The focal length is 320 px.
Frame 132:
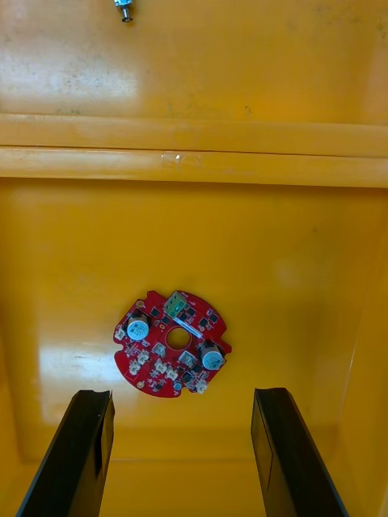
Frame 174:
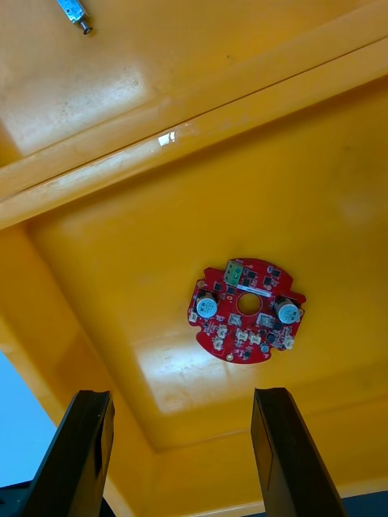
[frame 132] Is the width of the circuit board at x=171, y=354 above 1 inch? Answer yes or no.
Yes

